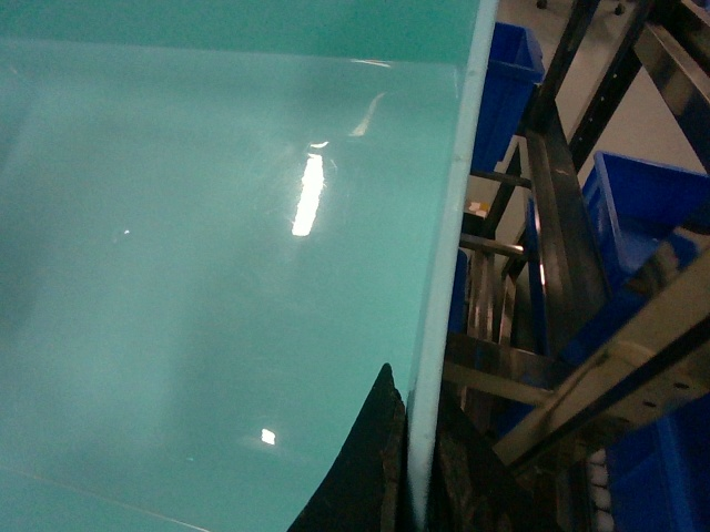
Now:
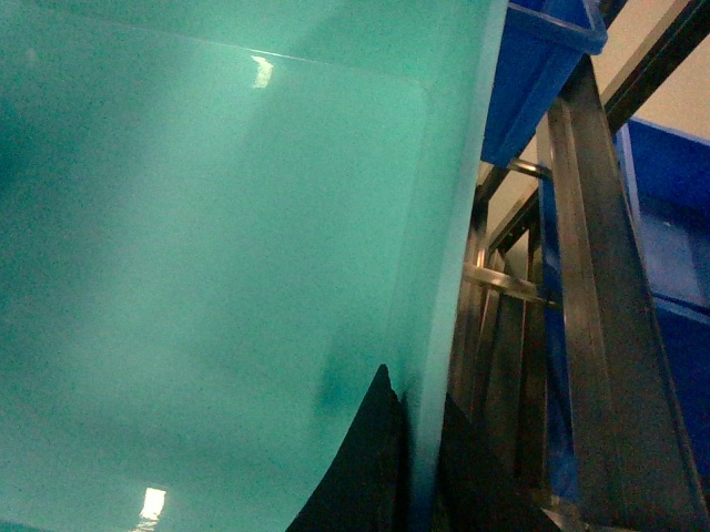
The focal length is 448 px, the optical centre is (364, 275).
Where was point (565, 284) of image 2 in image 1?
[540, 243]
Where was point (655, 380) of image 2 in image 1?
[594, 276]
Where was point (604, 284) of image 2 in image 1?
[565, 235]
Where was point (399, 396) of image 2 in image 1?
on the gripper
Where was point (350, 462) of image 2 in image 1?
on the gripper
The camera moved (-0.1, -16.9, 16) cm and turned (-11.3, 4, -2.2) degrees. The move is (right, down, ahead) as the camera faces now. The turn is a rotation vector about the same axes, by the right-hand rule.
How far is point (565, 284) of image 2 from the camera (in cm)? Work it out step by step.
In image 1: (540, 243)
Lens distortion: small
Without the rotation = (540, 243) rotated by (11.3, -4, 2.2) degrees = (513, 160)
Shift in y = 160 − 284 = -124 px
Pixels from centre = 160 − 275 = -115 px
Depth = (focal length × move down − pixels from centre × move ahead) ÷ shift = (448 × (-16.9) − (-115) × 16) ÷ (-124) = (-7571.2 − (-1840)) ÷ (-124) = -5731.2 ÷ (-124) = 46.2 cm
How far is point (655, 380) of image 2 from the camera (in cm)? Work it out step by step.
In image 1: (594, 276)
Lens distortion: small
Without the rotation = (594, 276) rotated by (11.3, -4, 2.2) degrees = (561, 196)
Shift in y = 196 − 380 = -184 px
Pixels from centre = 196 − 275 = -79 px
Depth = (focal length × move down − pixels from centre × move ahead) ÷ shift = (448 × (-16.9) − (-79) × 16) ÷ (-184) = (-7571.2 − (-1264)) ÷ (-184) = -6307.2 ÷ (-184) = 34.3 cm
